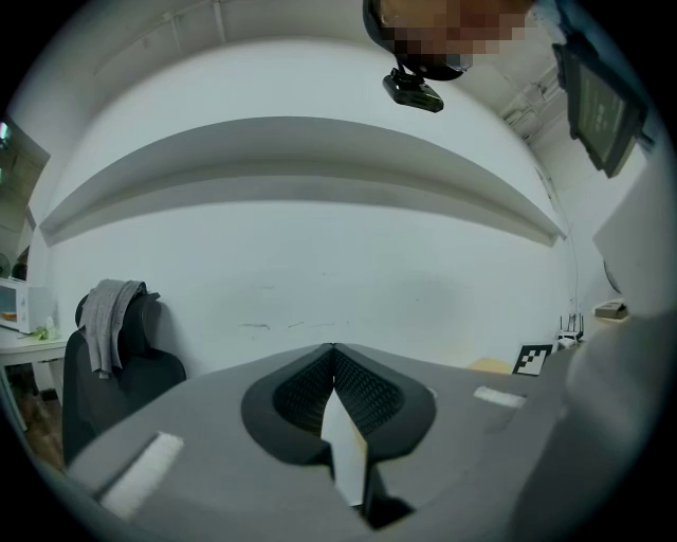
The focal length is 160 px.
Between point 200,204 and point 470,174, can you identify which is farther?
point 470,174

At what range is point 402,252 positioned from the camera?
46.2 centimetres

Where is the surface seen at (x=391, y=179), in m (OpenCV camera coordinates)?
(0.192, -0.321, 0.506)

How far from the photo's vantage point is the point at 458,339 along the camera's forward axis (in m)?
0.457

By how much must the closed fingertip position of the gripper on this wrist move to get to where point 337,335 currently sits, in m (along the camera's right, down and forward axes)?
(-0.008, 0.113, 0.278)

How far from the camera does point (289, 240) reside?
405 mm

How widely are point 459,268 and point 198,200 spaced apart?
90.4cm

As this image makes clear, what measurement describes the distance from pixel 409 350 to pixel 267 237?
0.513 meters

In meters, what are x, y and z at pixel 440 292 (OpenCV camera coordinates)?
(0.337, 0.075, 0.468)

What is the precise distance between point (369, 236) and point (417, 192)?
28.7 centimetres

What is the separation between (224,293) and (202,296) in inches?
2.64

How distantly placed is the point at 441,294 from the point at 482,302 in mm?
255

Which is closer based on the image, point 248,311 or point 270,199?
point 248,311

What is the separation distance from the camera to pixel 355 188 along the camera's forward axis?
0.469 m

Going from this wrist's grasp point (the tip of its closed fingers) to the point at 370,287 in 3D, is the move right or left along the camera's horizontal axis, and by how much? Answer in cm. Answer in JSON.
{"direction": "right", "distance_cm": 8.1}

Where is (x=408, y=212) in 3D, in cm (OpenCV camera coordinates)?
(23.9, -19.5, 49.4)

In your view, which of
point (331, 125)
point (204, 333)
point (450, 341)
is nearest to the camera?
point (204, 333)

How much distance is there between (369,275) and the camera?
0.430 metres

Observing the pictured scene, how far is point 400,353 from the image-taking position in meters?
0.409

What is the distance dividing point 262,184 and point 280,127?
176 mm

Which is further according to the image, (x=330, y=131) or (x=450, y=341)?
(x=450, y=341)

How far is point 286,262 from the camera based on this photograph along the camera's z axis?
0.394 m

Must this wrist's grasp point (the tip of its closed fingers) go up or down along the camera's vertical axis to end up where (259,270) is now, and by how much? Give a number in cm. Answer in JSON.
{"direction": "up", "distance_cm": 5.2}

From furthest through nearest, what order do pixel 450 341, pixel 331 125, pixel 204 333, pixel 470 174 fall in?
pixel 470 174, pixel 450 341, pixel 331 125, pixel 204 333

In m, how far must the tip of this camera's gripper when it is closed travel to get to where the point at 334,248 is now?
0.334

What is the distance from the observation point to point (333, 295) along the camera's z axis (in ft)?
1.322

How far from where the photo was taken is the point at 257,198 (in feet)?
1.332
